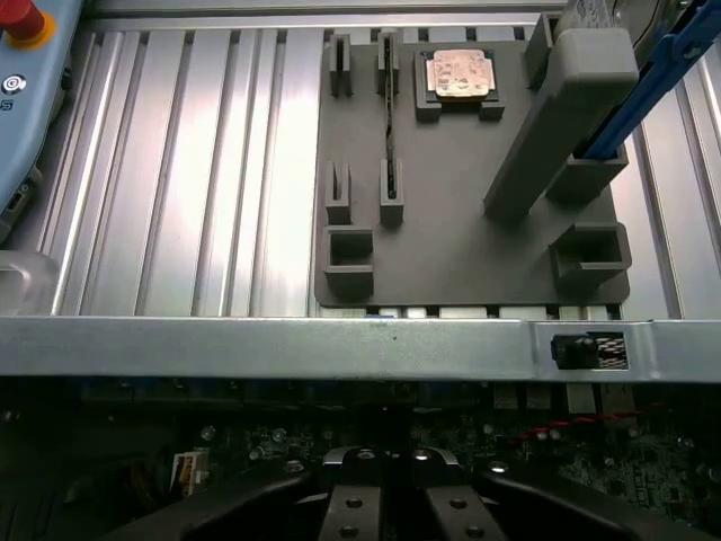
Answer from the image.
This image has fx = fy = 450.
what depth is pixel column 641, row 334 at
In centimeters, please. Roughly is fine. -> Around 12 centimeters.
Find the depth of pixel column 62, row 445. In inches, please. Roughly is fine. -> Roughly 6 inches from the viewpoint.
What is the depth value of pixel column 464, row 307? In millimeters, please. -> Close to 300 millimeters.
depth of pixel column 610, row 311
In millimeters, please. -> Looks like 302 millimeters.
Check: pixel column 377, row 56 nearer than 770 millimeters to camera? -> Yes
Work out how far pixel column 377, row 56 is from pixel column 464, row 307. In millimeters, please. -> It's about 200 millimeters.
